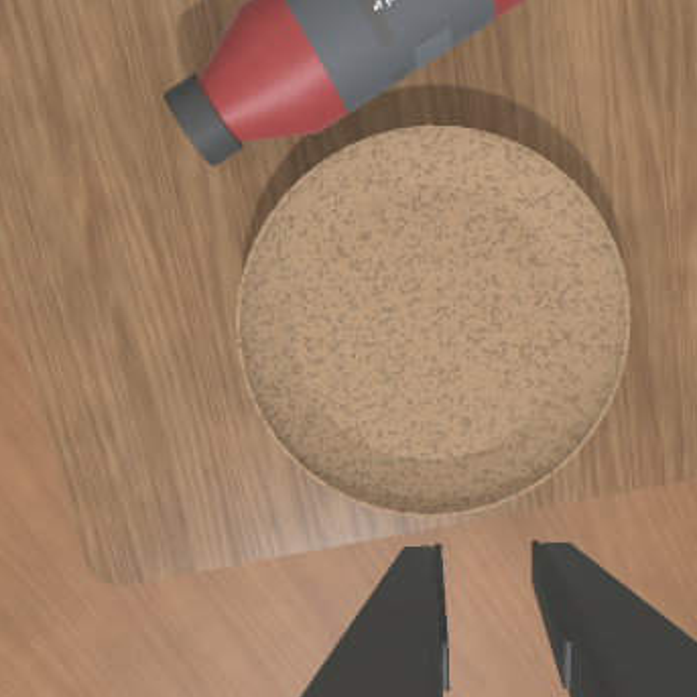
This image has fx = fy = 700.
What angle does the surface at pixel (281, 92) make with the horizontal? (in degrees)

35

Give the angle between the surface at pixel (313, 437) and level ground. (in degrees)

31

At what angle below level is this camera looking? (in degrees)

80

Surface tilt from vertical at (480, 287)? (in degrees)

90

